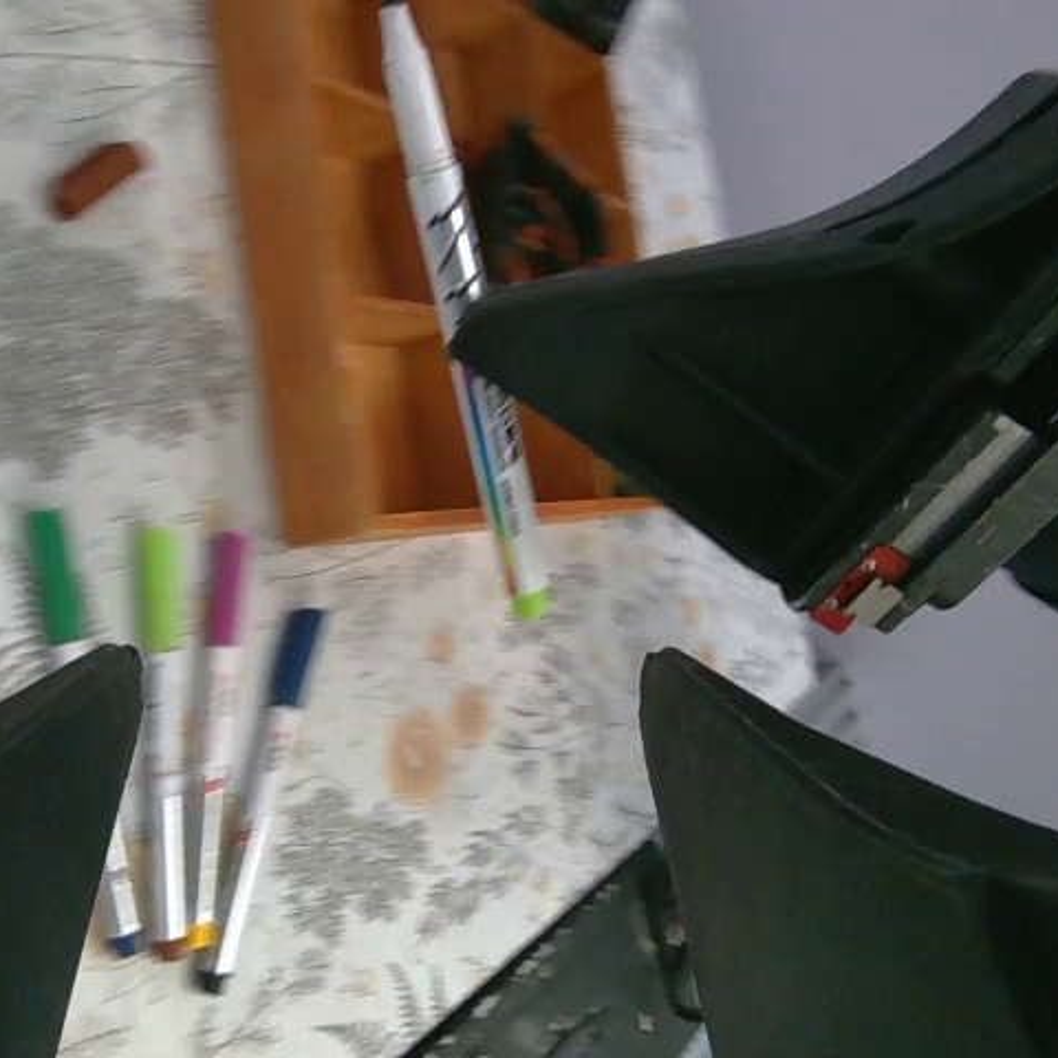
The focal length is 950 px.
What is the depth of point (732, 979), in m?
0.105
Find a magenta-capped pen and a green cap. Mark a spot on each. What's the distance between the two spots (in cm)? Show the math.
Magenta-capped pen: at (225, 545), depth ≈ 34.4 cm
Green cap: at (162, 594), depth ≈ 31.8 cm
Offset across the image ≈ 2.3 cm
Depth offset = 34.4 − 31.8 = 2.6 cm
Total distance = √(offset across the image² + depth offset²) = √(2.3² + 2.6²) = 3.5 cm
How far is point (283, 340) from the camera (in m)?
0.364
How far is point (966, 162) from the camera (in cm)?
17.0
